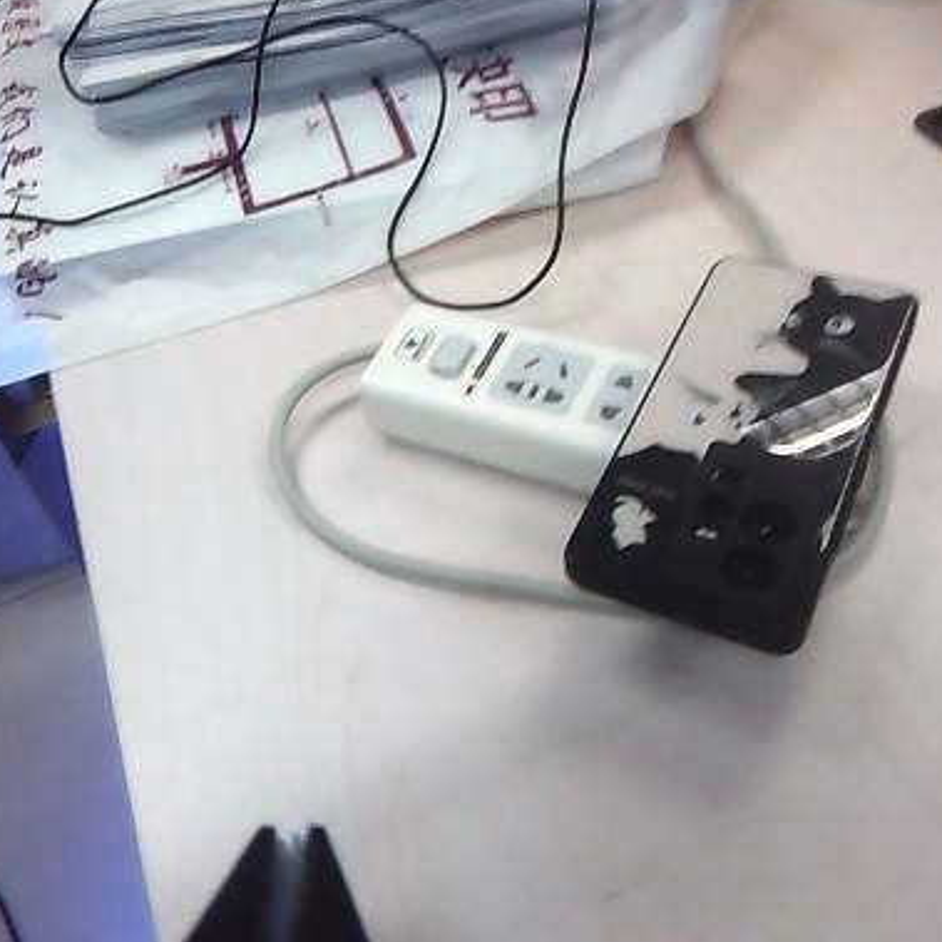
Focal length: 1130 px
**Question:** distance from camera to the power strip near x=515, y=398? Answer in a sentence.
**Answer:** The power strip near x=515, y=398 sits about 18 inches away.

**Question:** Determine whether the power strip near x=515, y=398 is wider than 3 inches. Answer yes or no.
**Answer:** No

